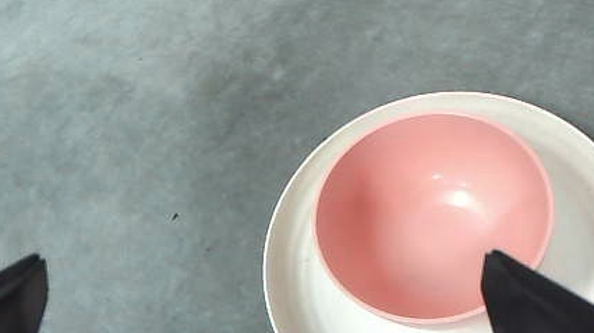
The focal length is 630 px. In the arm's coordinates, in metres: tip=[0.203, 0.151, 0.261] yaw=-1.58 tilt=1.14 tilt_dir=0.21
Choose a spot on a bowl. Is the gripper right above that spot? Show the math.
Bowl: at (435, 190)
Spot straight below the gripper: below the image
Gap right in the image ≈ 0.009 m
Gap up in the image ≈ 0.159 m
Image right, in the arm's axes = (cos(yaw), sin(yaw)) = (cos(-1.58), sin(-1.58)) = (-0.009, -1.000)
Image up, in the arm's axes = (-sin(yaw), cos(yaw)) = (1.000, -0.009)
Move = gap right * image right + gap up * image up = 0.009 * (-0.009, -1.000) + 0.159 * (1.000, -0.009) = (0.159, -0.010) m
Target = tip + move = (0.203, 0.151) + (0.159, -0.010) = (0.362, 0.141) m
Distance to move = sqrt(0.159^2 + (-0.010)^2) = 0.159 m
Lined up (within 0.02 m)? 0.159 >= 0.02, so no
